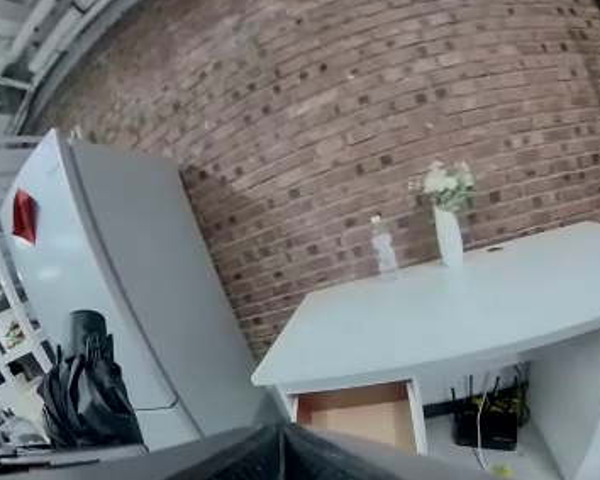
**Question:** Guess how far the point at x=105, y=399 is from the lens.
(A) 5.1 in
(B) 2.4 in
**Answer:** A

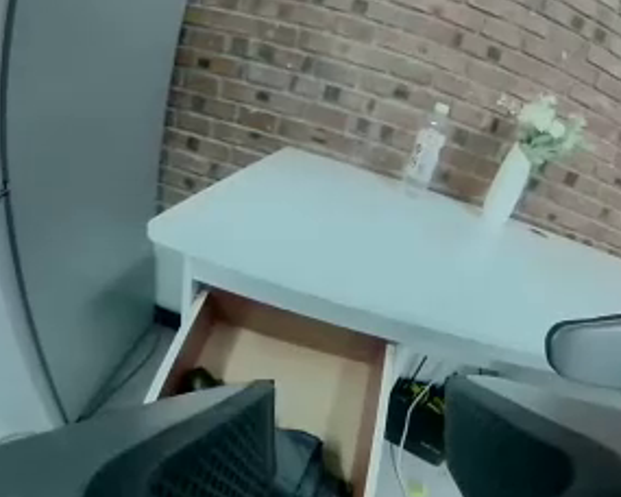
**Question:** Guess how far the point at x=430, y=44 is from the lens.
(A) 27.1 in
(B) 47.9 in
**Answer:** A

